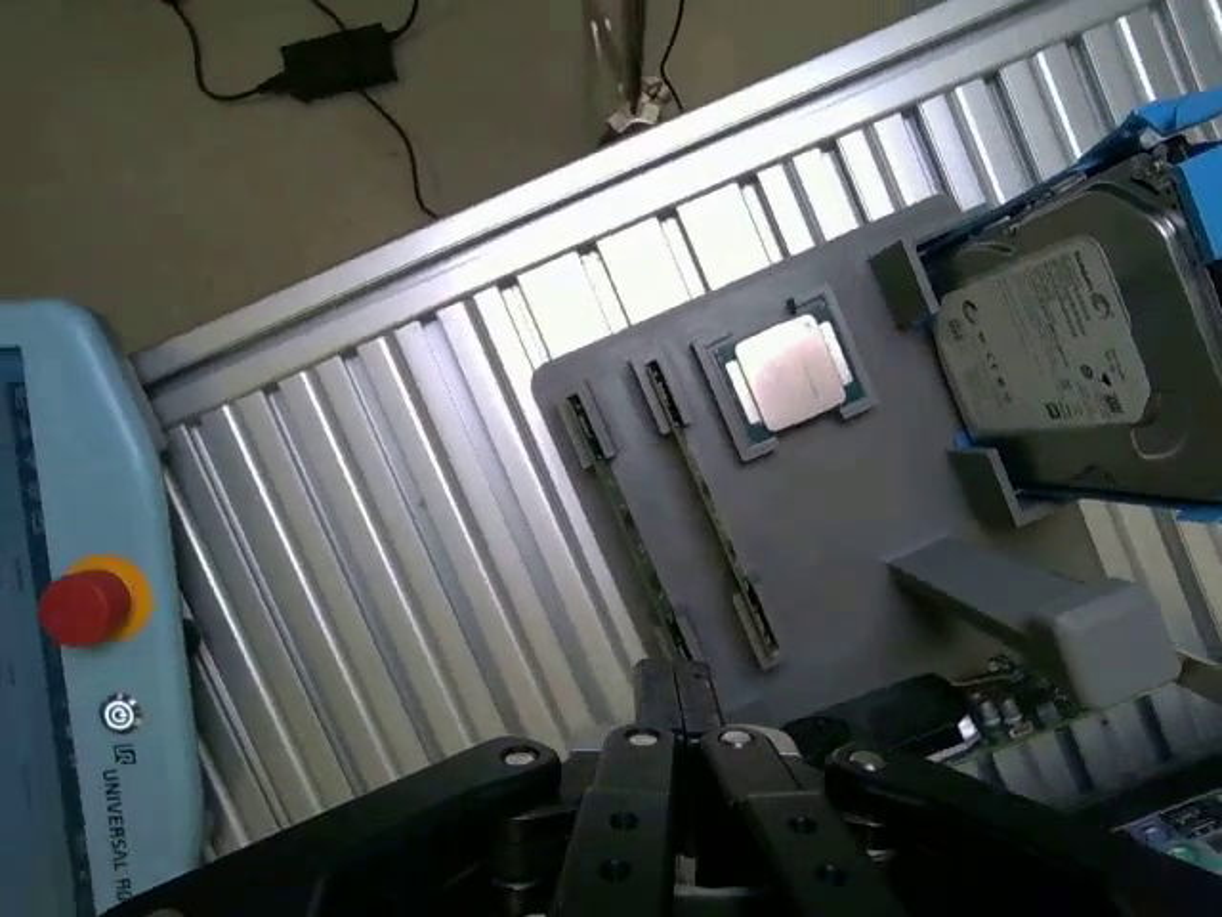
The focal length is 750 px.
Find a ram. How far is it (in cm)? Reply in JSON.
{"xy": [634, 543], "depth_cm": 33.5}
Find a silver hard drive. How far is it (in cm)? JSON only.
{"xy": [1058, 354], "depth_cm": 24.9}
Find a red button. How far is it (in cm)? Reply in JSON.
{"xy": [86, 631], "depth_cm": 28.9}
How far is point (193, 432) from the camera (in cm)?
35.0
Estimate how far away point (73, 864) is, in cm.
32.1
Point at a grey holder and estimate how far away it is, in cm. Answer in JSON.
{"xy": [841, 507], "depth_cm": 33.9}
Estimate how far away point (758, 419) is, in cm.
32.6
